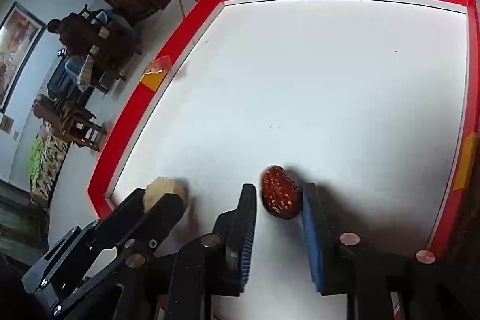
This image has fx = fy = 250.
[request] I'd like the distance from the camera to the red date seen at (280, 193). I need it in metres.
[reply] 0.113 metres, roughly.
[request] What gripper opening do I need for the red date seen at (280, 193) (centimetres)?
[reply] 1.9 centimetres
